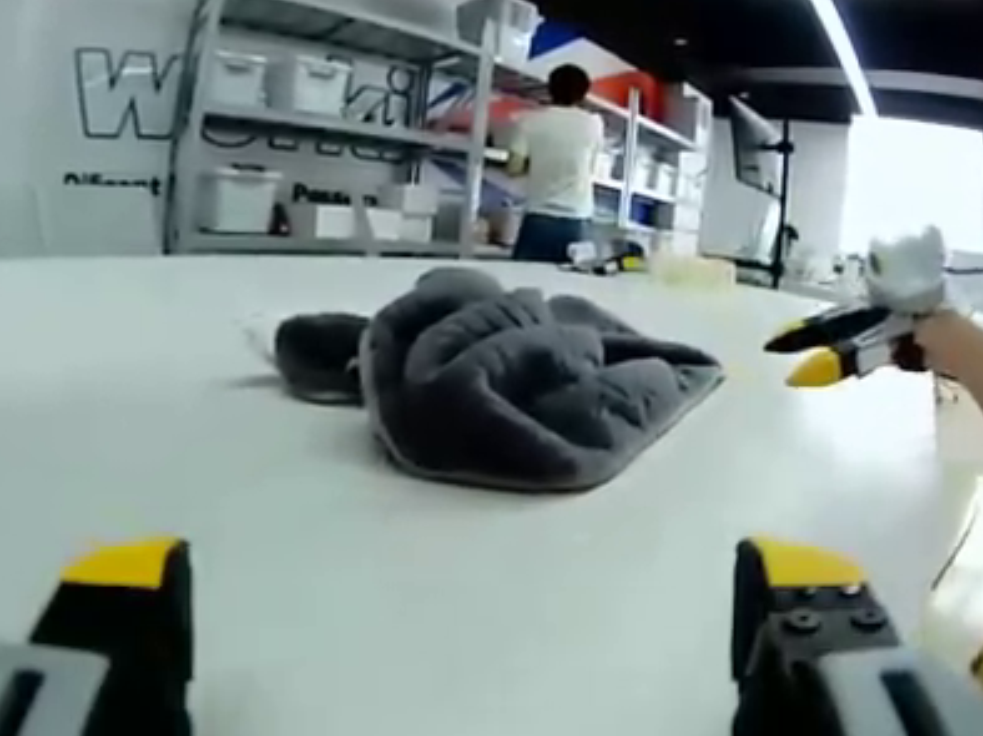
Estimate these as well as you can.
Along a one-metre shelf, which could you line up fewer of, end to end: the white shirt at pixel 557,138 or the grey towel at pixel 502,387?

The white shirt

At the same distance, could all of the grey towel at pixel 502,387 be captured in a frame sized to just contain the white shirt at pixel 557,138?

Yes

